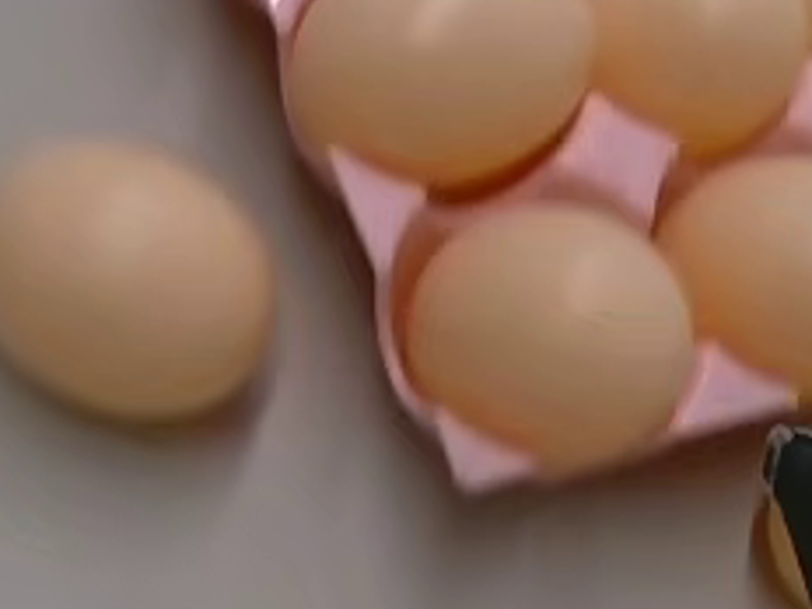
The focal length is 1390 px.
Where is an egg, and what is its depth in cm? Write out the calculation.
Position in the image: (117, 271)
Edges: (60, 396), (178, 161)
Size in the image = √((178 - 60)² + (396 - 161)²) = 263 px
Real size ≈ 4.0 cm
Distance from the camera = focal length · real size / size in the image = 1390 · 4.0 / 263 = 21.1 cm
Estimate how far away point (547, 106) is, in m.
0.216
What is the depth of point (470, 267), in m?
0.206
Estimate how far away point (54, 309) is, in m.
0.199
